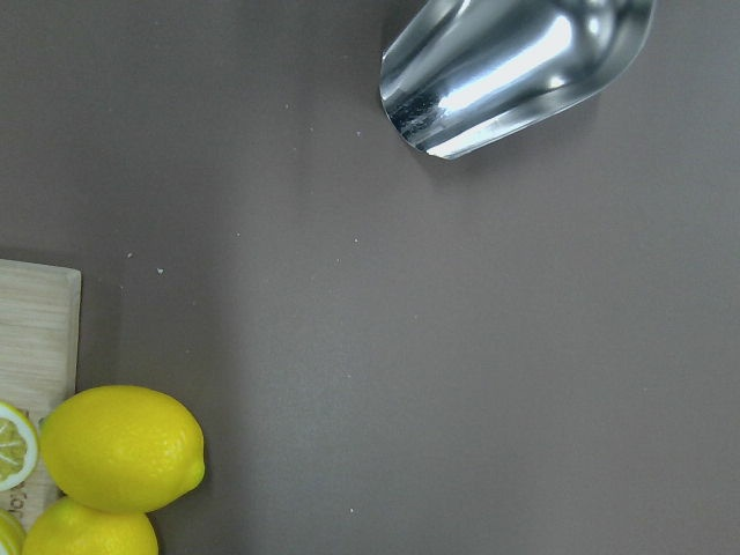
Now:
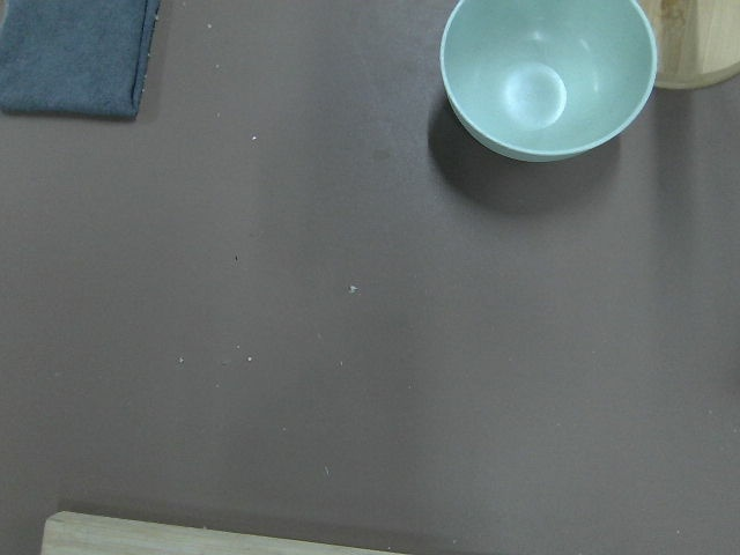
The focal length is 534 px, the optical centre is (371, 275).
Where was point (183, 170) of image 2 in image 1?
out of view
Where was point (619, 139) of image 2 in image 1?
out of view
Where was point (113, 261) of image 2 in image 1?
out of view
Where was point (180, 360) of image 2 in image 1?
out of view
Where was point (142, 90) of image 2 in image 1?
out of view
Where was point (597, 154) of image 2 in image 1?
out of view
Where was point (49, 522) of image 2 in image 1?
out of view
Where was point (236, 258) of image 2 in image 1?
out of view
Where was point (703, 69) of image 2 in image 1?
out of view
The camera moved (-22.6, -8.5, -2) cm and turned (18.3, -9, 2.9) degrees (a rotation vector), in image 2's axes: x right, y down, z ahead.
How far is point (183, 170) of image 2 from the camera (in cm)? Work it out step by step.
Same point in image 1: out of view, so can't triangulate
Depth by eye ≈ 40.9 cm
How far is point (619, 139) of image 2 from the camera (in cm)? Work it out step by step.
Same point in image 1: out of view, so can't triangulate
Depth by eye ≈ 38.5 cm
